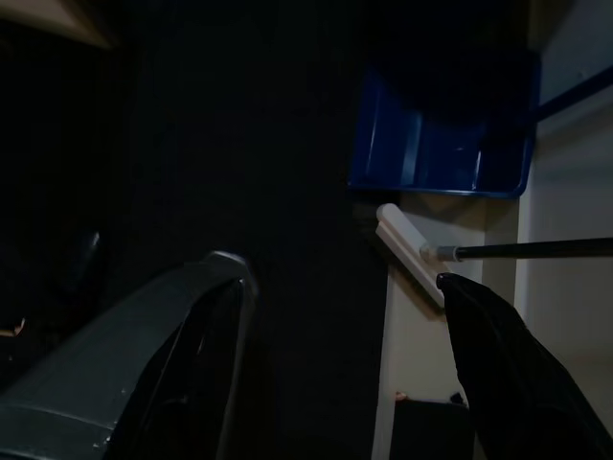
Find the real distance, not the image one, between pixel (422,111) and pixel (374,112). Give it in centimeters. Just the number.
10.7

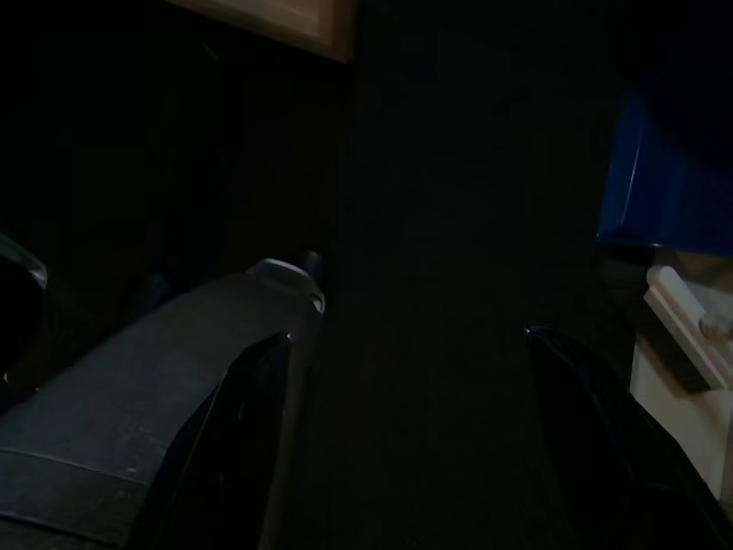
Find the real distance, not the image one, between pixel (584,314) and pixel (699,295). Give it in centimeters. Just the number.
21.0

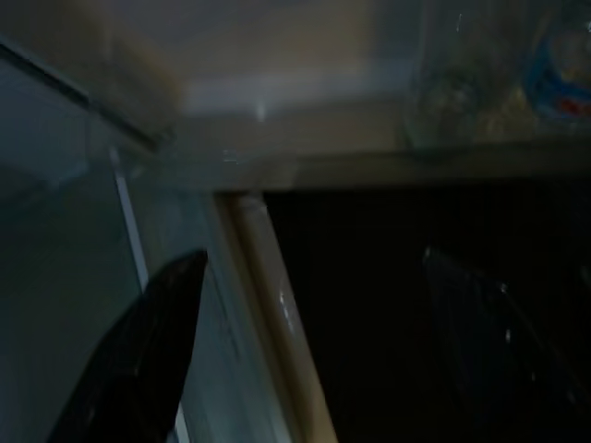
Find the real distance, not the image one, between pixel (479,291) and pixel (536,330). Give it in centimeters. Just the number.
1.3

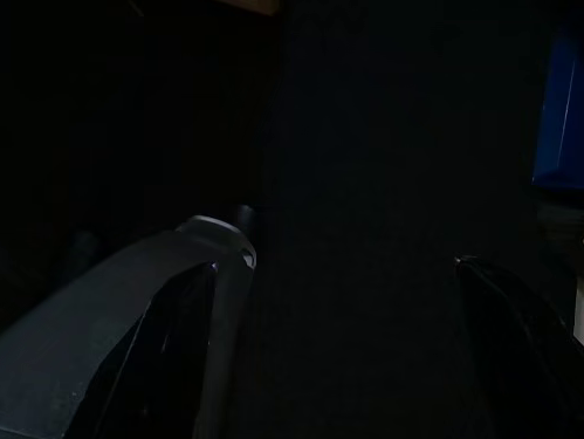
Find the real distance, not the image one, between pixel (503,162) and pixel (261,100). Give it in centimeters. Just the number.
39.2

